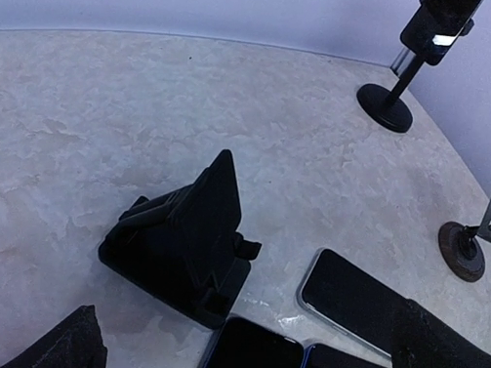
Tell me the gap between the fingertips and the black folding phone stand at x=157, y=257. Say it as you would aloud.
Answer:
nineteen centimetres
